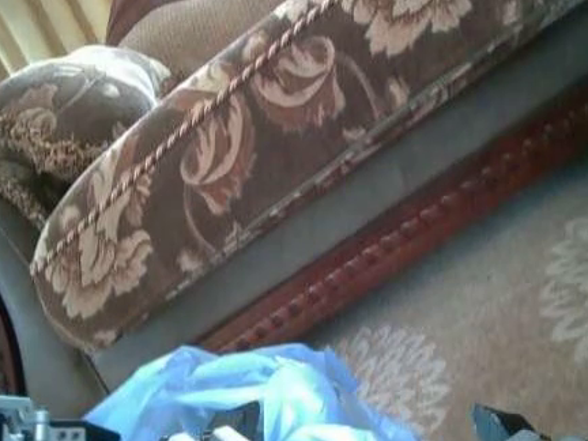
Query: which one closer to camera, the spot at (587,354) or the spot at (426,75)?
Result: The spot at (587,354).
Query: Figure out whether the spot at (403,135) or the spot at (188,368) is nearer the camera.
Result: The spot at (188,368).
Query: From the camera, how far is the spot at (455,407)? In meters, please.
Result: About 0.600m.
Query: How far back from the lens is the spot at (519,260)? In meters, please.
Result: About 0.757m.
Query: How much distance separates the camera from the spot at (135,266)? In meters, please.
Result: About 0.761m.
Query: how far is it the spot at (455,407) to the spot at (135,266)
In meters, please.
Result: About 0.537m.
